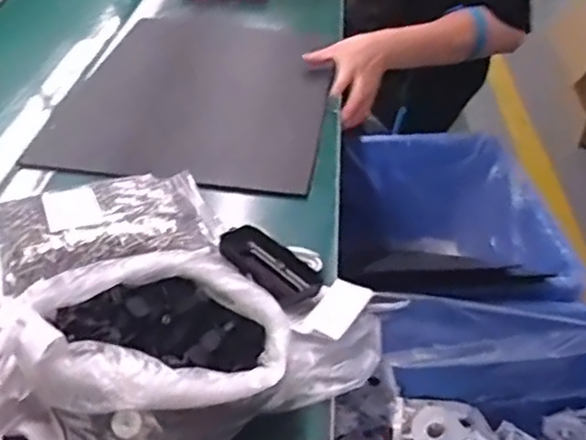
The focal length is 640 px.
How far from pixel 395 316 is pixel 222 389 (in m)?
0.44

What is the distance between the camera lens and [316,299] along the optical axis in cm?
60.5

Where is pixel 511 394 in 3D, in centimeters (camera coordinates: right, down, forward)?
(32.0, 25.5, 94.6)

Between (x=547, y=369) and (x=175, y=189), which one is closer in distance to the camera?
(x=175, y=189)

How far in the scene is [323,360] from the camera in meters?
0.55

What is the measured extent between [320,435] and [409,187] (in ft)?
2.55

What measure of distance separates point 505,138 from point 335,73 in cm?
153.1

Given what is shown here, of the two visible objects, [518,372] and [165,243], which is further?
[518,372]

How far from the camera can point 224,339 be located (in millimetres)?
546

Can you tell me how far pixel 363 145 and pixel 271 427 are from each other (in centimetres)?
76.1

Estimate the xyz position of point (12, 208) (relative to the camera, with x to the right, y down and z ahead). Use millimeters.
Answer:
(-290, -12, 656)

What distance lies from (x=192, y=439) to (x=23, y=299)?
0.18 meters

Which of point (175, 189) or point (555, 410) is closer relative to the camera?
point (175, 189)

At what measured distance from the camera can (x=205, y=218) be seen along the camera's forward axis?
687 millimetres

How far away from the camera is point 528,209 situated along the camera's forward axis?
1.03m

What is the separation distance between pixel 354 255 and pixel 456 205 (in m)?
0.23

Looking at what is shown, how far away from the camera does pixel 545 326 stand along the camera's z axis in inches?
32.52

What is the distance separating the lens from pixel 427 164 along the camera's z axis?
1186 mm

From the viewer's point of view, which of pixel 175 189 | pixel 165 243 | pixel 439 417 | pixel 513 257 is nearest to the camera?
pixel 165 243

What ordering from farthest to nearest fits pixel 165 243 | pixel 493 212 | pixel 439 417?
pixel 493 212 > pixel 439 417 > pixel 165 243

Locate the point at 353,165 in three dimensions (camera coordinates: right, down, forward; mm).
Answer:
(112, -102, 1197)

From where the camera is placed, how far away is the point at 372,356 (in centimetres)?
55.5

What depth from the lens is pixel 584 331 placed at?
82.2 centimetres
